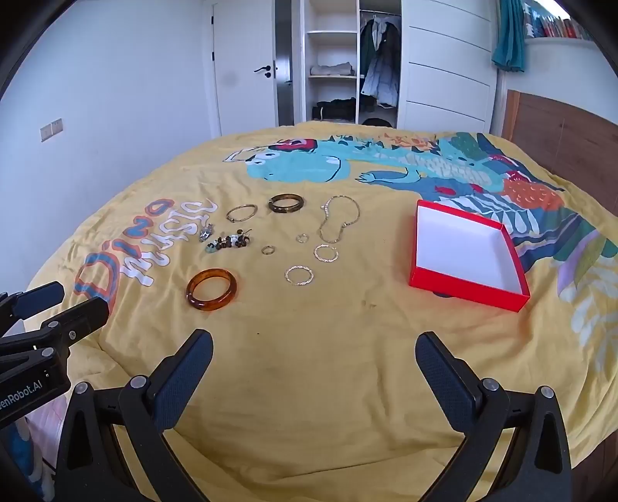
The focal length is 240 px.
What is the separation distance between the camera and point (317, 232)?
423 mm

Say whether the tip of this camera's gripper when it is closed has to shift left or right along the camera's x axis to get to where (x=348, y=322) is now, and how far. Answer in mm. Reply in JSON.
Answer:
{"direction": "right", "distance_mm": 40}

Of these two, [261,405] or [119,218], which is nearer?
[261,405]

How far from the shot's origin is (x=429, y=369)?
87 mm

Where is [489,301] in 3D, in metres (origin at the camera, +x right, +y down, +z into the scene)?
(0.258, 0.056, 0.280)

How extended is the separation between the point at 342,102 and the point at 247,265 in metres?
1.666

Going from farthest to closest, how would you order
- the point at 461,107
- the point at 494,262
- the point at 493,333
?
the point at 461,107 > the point at 494,262 > the point at 493,333

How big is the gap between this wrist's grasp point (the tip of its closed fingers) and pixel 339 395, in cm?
12.9

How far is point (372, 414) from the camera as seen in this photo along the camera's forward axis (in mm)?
196

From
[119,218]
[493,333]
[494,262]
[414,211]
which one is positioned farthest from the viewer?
[119,218]

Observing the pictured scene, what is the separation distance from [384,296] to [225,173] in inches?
23.02

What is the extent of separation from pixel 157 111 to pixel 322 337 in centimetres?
214.0

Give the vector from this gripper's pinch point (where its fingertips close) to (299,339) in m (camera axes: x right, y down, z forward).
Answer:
(-0.018, 0.049, 0.133)

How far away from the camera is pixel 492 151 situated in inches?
29.93

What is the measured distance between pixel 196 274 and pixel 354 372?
268mm

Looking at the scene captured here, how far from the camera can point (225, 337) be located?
0.258 meters

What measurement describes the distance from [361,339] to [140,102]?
208.2 cm

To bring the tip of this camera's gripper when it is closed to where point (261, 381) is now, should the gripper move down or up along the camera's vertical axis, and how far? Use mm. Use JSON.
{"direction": "down", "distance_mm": 85}

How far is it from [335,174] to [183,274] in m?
0.467

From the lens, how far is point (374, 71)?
120.7 cm

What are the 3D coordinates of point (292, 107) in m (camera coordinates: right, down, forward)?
(-0.196, -1.438, 1.847)

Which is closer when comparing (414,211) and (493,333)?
(493,333)

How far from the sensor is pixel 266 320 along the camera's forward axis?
281 mm

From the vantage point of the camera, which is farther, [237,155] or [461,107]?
[461,107]

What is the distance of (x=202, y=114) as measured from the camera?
6.203ft

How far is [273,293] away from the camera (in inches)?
12.40

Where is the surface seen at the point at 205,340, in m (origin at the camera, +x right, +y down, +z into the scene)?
(-0.049, 0.034, 0.095)
